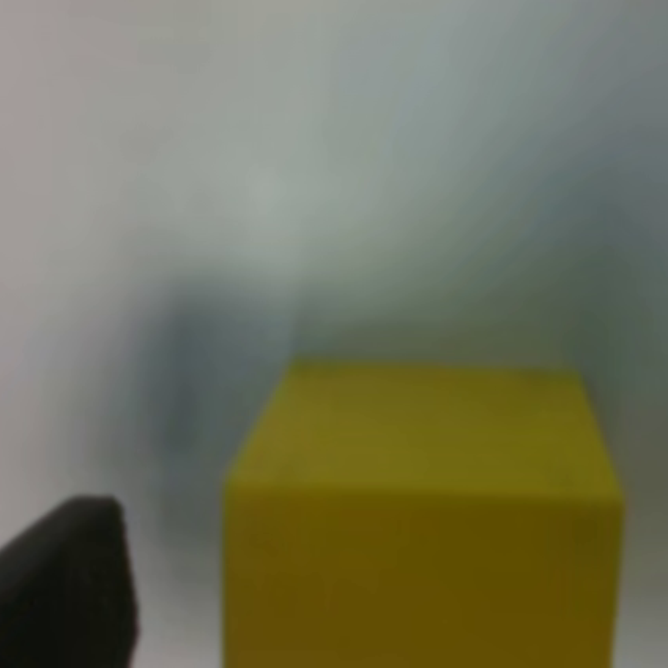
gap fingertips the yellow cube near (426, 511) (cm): 3
